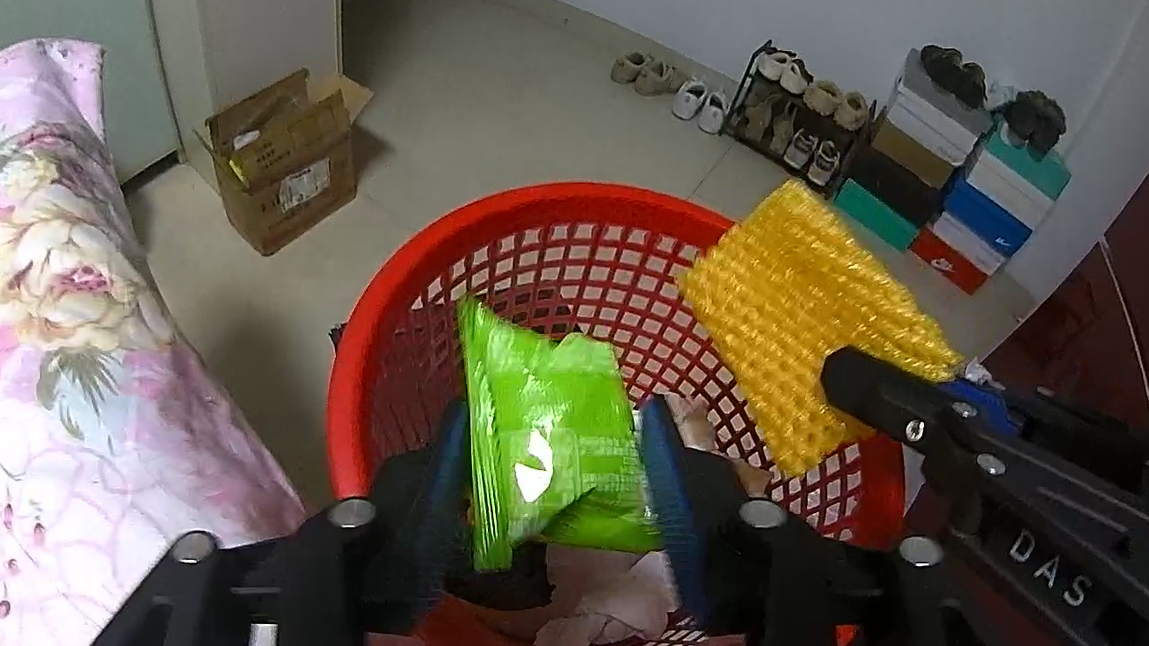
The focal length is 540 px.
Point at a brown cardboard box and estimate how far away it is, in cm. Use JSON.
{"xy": [290, 174], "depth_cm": 92.5}
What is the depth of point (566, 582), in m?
0.215
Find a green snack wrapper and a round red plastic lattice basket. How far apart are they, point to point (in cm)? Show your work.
Green snack wrapper: pixel (554, 456), depth ≈ 10.4 cm
Round red plastic lattice basket: pixel (559, 257), depth ≈ 24.7 cm
Gap across the image ≈ 4.5 cm
Depth gap = 24.7 - 10.4 = 14.3 cm
Total distance = sqrt(gap across the image^2 + depth gap^2) = sqrt(4.5^2 + 14.3^2) = 15.0 cm
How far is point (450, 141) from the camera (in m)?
1.310
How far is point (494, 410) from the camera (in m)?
0.107
